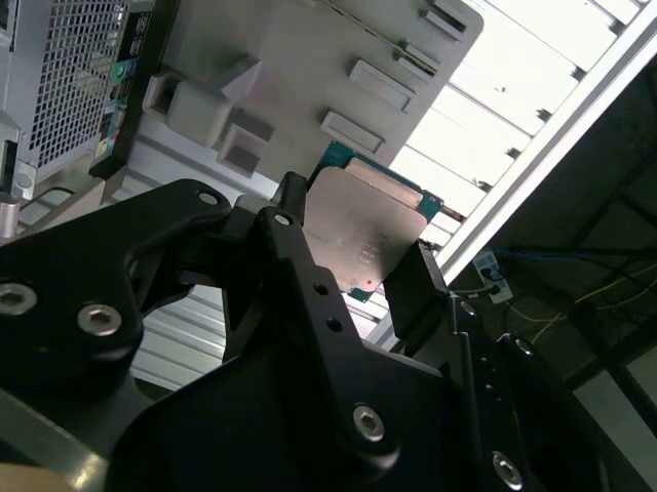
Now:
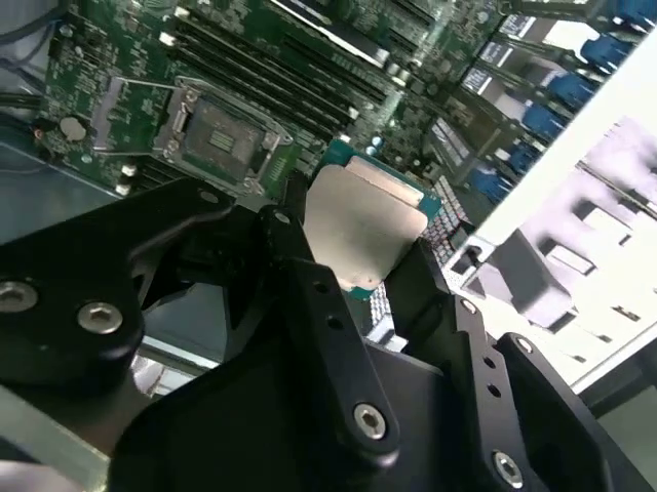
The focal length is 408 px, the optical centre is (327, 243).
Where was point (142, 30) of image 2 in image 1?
out of view
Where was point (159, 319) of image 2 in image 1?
out of view
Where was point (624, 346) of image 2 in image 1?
[456, 256]
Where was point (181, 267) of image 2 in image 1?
on the gripper
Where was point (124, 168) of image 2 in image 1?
out of view
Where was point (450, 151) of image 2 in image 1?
out of view
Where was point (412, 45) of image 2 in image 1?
out of view
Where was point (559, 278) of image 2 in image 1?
hidden
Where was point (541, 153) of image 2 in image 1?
out of view
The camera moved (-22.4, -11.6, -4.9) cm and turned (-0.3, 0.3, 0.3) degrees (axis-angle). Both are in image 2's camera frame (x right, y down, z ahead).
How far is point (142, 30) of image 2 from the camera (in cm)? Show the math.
Match in image 1: out of view, so can't triangulate
Depth: about 30.2 cm
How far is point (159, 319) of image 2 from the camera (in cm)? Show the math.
Match in image 1: out of view, so can't triangulate
Depth: about 28.3 cm
